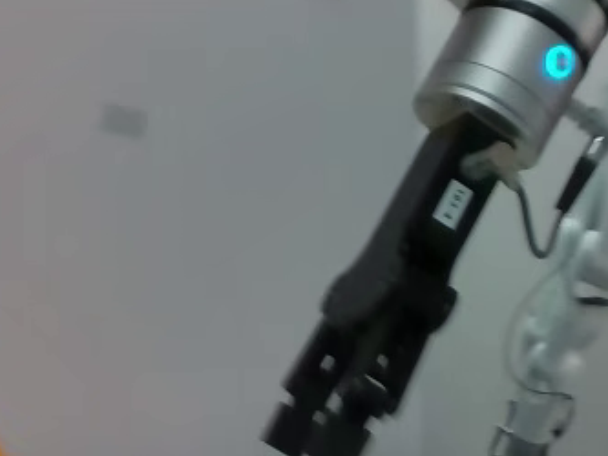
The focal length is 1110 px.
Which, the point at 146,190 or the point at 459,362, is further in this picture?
the point at 459,362

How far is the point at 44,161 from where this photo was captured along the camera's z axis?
0.773m

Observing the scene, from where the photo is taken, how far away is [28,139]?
0.772 metres

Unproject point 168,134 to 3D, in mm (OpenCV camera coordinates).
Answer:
(-92, -64, 763)

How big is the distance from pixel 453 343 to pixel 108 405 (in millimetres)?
1821

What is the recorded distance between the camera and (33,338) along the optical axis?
78.2 centimetres

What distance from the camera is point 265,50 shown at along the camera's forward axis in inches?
29.60

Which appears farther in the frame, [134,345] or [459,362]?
[459,362]

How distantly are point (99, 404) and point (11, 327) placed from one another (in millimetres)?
82

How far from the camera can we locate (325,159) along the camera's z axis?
29.69 inches

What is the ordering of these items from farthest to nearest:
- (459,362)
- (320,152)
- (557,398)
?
(459,362) > (557,398) > (320,152)

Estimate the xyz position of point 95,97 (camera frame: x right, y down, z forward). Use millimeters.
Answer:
(-142, -89, 766)

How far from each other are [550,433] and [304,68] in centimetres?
129.6

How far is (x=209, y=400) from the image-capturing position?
77.1cm

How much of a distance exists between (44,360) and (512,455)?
125.9 cm

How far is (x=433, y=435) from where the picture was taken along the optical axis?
255.9cm

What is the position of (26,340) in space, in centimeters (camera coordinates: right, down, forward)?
(-19.5, 7.9, 78.3)

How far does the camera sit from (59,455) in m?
0.783

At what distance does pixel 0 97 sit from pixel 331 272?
0.257 meters

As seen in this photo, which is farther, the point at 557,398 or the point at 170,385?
the point at 557,398

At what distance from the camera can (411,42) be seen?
2.442 feet

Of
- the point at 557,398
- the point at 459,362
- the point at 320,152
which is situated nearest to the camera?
the point at 320,152

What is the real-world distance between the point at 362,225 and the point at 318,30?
5.29 inches
